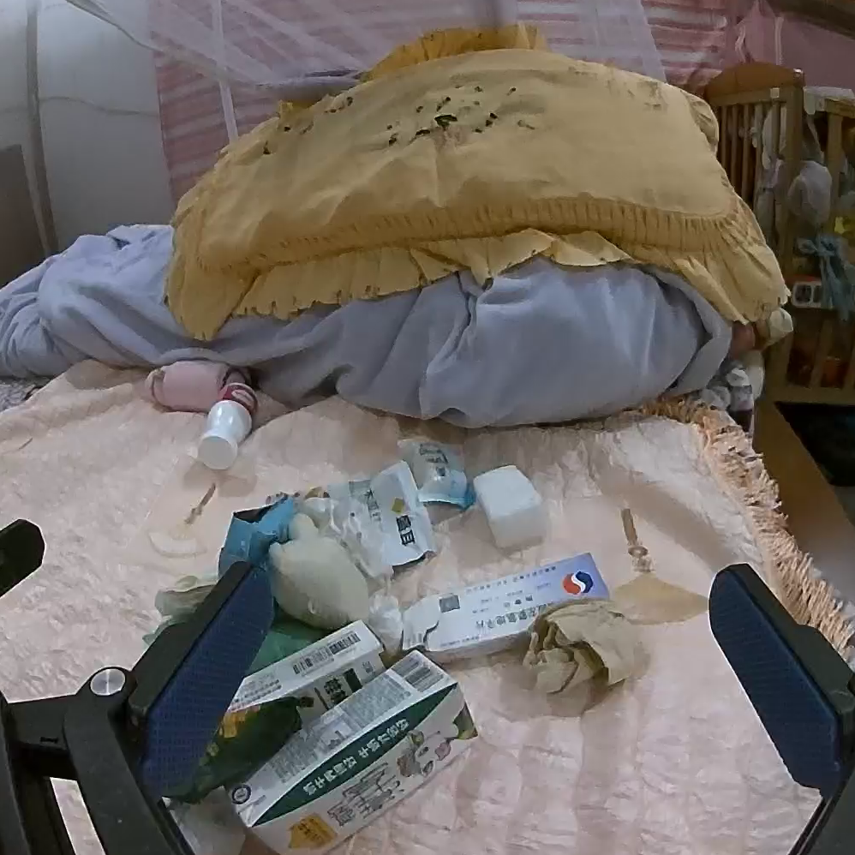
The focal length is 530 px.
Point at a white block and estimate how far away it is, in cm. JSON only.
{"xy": [511, 506], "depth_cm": 35.2}
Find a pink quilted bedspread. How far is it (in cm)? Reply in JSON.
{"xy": [607, 772], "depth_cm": 20.4}
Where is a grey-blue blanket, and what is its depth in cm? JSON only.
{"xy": [505, 352], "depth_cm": 39.6}
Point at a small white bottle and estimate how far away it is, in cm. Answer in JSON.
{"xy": [224, 429], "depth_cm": 46.8}
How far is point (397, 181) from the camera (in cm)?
45.0
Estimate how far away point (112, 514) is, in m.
0.420
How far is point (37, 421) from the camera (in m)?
0.566
